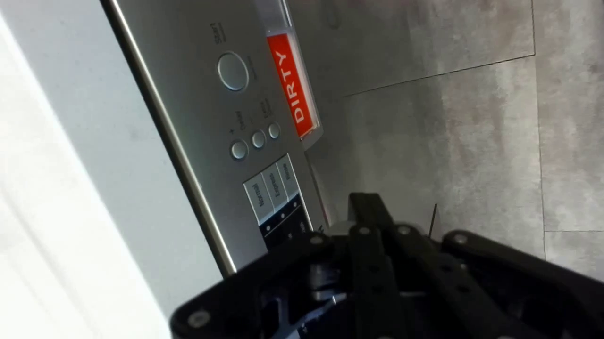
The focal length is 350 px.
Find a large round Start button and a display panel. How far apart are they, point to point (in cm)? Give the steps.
Large round Start button: pixel (232, 71), depth ≈ 19.5 cm
Display panel: pixel (282, 226), depth ≈ 22.6 cm
Difference in the image plane ≈ 9.6 cm
Depth difference = 22.6 − 19.5 = 3.1 cm
Total distance = √(difference in the image plane² + depth difference²) = √(9.6² + 3.1²) = 10.1 cm
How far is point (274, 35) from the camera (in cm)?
24.7
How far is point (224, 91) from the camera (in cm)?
19.0
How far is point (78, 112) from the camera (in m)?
0.131
